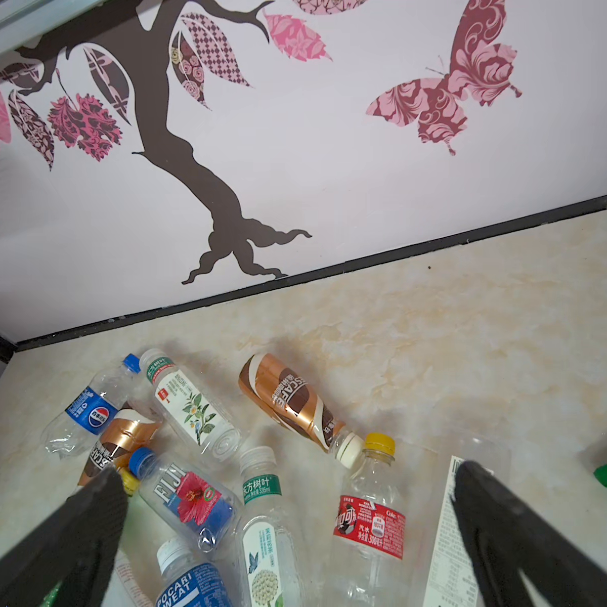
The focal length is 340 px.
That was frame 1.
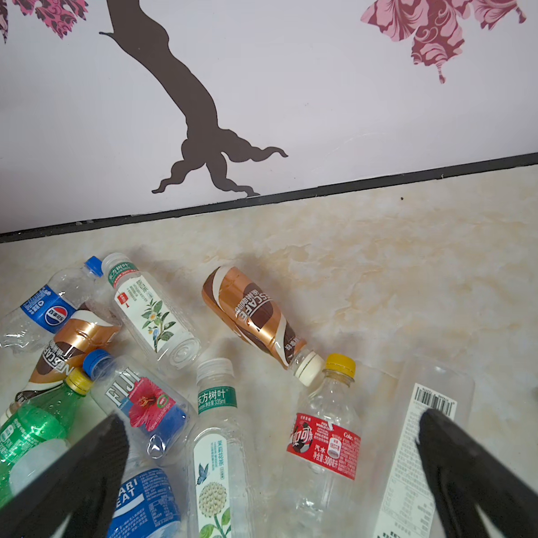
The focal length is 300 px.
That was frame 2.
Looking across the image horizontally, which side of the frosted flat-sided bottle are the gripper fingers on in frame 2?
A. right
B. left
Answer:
A
